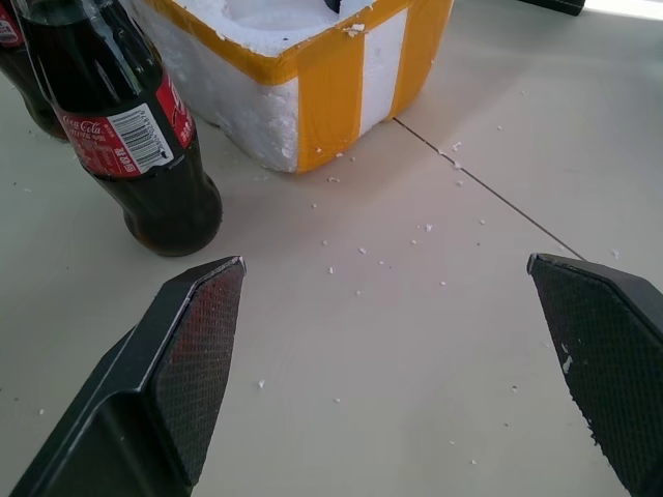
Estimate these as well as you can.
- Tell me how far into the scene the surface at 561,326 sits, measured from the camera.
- 88 mm.
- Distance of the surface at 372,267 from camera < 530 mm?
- Yes.
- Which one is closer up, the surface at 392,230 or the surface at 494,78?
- The surface at 392,230.
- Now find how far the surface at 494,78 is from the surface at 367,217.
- 180 mm.
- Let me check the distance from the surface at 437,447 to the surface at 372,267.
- 106 mm.
